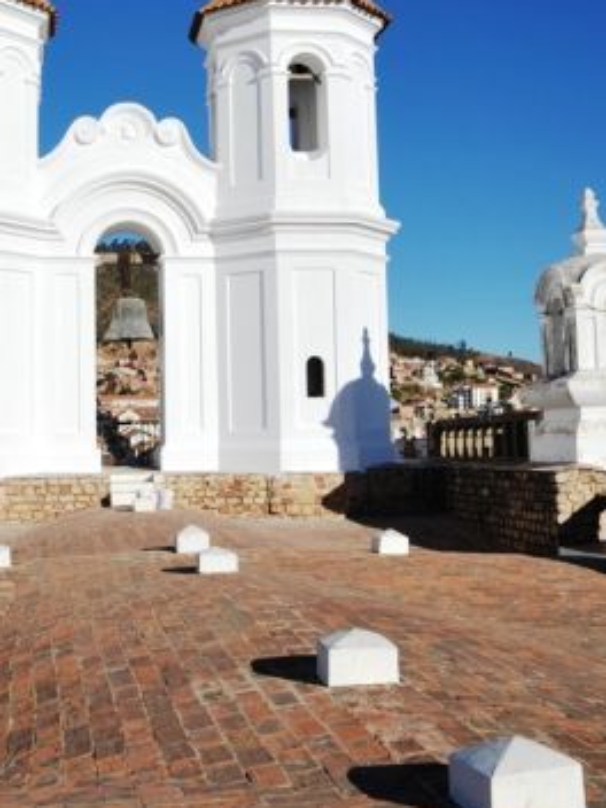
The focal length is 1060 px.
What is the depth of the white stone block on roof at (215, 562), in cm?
879.7
